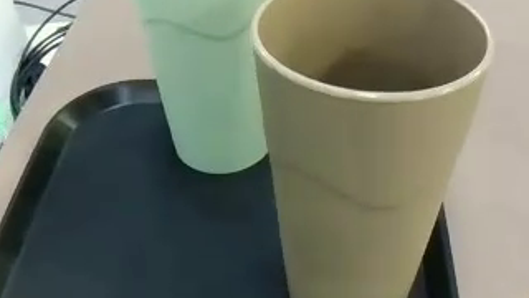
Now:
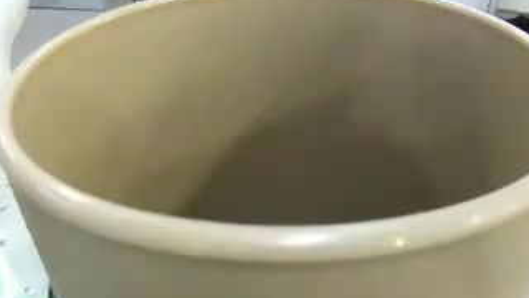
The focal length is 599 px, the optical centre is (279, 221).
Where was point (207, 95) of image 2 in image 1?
out of view
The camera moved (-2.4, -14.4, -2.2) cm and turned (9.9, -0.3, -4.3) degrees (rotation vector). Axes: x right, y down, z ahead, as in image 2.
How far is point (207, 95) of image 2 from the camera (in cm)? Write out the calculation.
In image 1: out of view, so can't triangulate
Estimated depth ≈ 11.5 cm
